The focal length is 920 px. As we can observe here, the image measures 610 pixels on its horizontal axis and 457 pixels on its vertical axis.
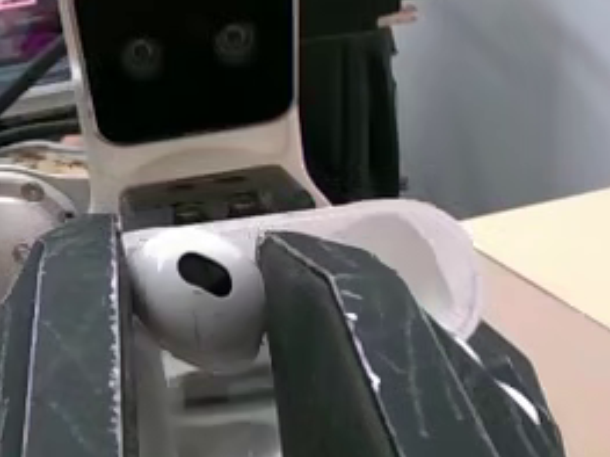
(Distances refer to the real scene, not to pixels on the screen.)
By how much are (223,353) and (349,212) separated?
0.03 meters

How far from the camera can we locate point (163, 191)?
0.18 m

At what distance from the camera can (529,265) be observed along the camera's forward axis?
683 millimetres

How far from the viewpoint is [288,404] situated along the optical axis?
0.09 m

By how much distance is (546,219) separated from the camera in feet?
2.52

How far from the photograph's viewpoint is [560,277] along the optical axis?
2.176 feet

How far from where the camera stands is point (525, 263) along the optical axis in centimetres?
68.8

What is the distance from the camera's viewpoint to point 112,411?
0.06 m

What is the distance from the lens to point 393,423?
66 mm

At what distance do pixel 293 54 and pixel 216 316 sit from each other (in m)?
0.09

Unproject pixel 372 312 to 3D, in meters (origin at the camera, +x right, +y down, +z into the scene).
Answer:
(0.005, 0.007, 0.076)

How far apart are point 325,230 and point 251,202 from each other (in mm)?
43

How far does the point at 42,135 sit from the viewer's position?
260mm

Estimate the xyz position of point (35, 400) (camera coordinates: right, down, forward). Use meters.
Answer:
(-0.019, 0.012, 0.064)

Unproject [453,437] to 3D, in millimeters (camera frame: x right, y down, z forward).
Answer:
(10, 14, 67)
